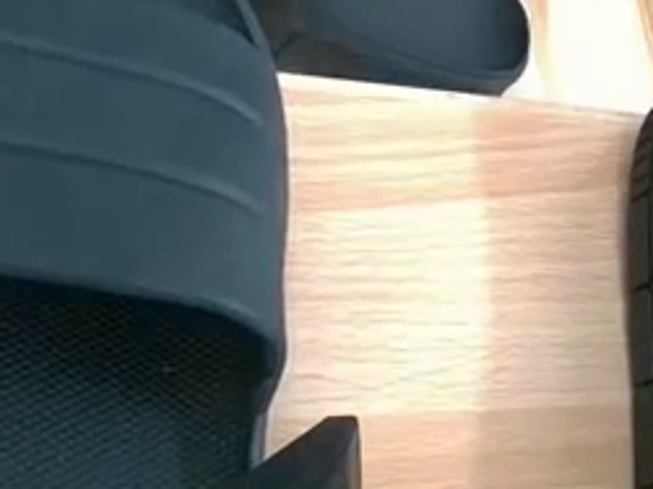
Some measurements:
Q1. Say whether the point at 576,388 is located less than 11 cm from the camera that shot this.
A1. no

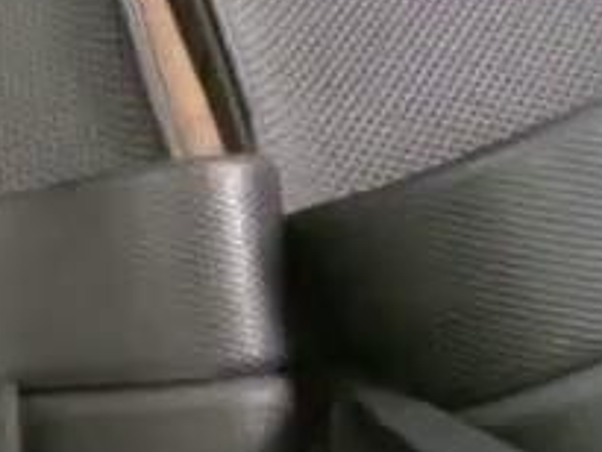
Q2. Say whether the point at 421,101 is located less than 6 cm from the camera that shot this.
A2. no

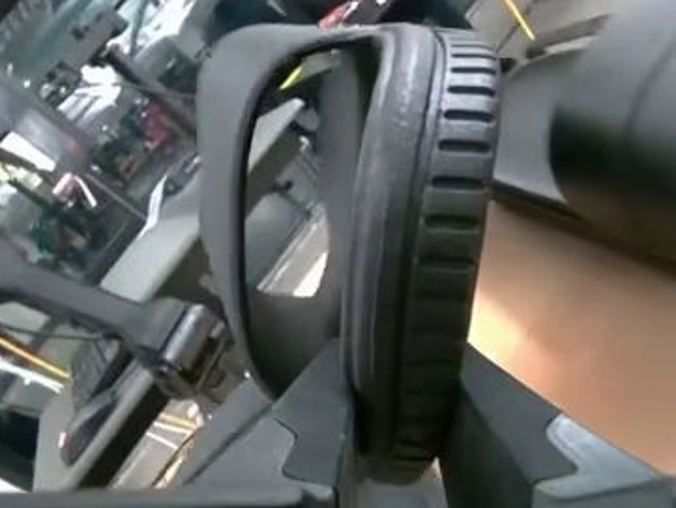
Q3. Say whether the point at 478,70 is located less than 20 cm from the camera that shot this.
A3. yes

